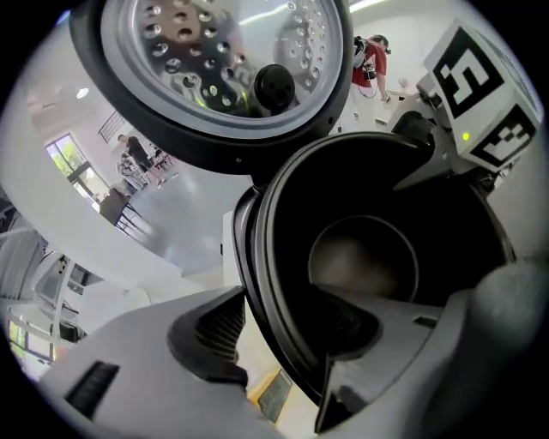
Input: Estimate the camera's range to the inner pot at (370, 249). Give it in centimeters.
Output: about 16.9 cm
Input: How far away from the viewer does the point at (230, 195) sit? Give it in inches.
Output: about 60.4 in
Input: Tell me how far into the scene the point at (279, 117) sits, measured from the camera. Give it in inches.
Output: about 4.3 in
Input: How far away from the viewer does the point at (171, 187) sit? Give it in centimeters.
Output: about 223.5 cm
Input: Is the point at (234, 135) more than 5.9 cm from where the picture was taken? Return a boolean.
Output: true
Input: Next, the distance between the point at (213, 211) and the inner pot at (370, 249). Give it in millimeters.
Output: about 1572 mm
